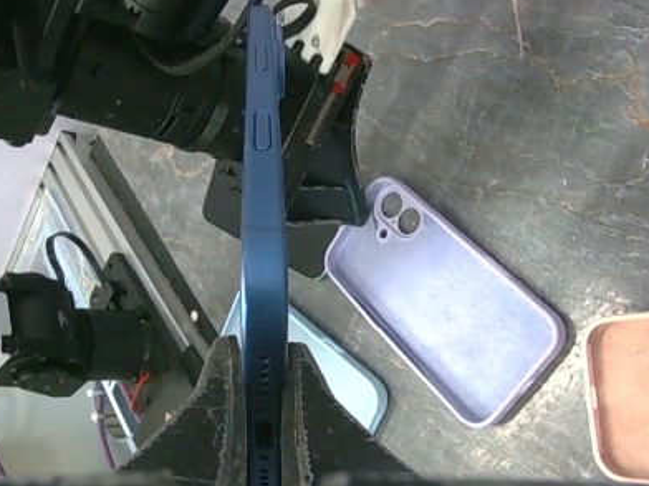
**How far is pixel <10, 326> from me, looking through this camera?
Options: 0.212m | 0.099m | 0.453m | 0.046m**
0.453m

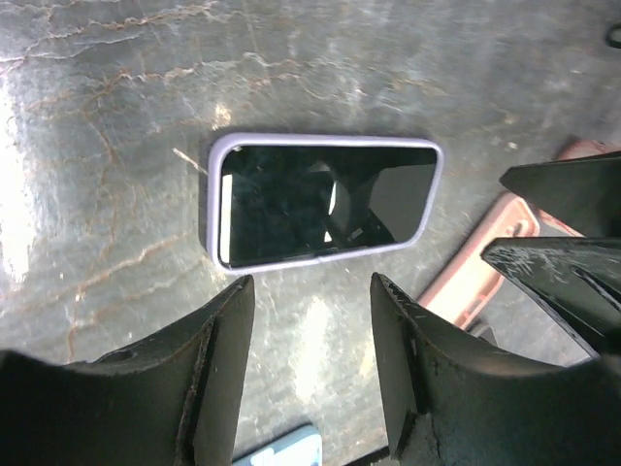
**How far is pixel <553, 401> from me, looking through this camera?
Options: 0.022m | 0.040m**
0.040m

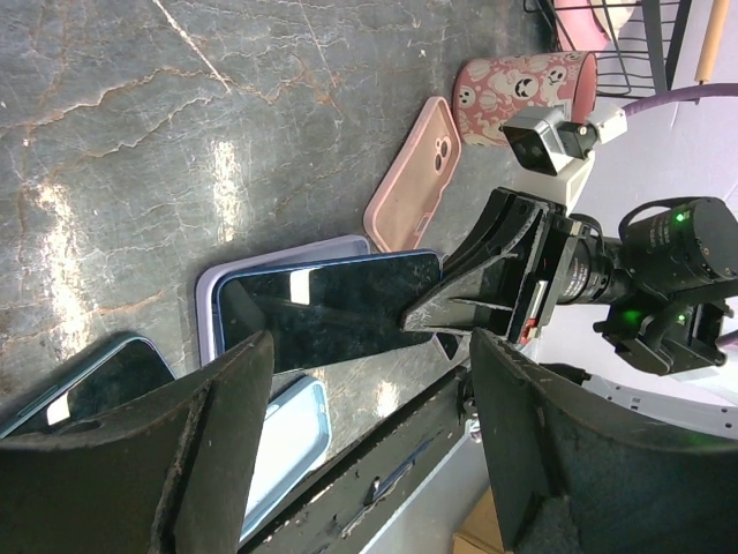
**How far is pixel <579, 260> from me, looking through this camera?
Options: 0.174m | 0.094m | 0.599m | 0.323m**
0.323m

